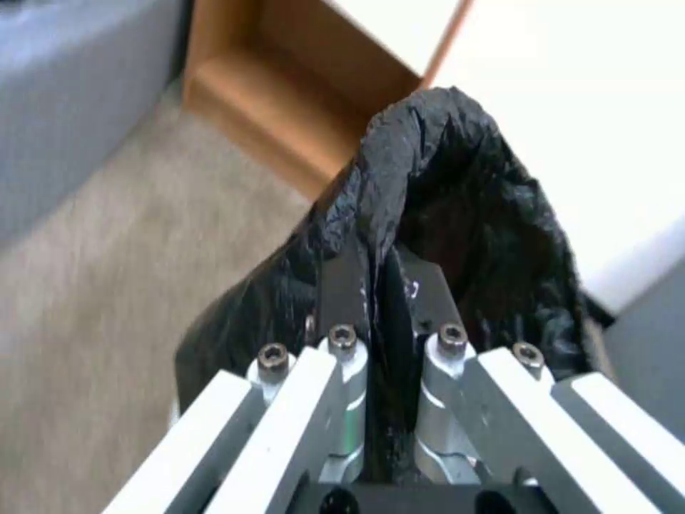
The distance from the camera to the spot at pixel <77, 103> is 0.43 metres.
The spot at pixel <451, 111> sits 0.17 metres from the camera.
Straight-line distance, the spot at pixel <584, 75> to the black liner near <457, 185>: 0.81 metres.
A straight line from the spot at pixel <49, 84> to the spot at pixel <665, 255> would be 1.32 metres long.
Weighing the spot at pixel <49, 84> against the black liner near <457, 185> for camera distance, the nearer is the black liner near <457, 185>.
In the comparison between the spot at pixel <123, 327> and the spot at pixel <584, 75>, the closer to the camera is the spot at pixel <123, 327>.
The spot at pixel <665, 255> lies at roughly 0.93 metres from the camera.
From the viewpoint of this photo, the spot at pixel <545, 117> is 0.84 metres away.
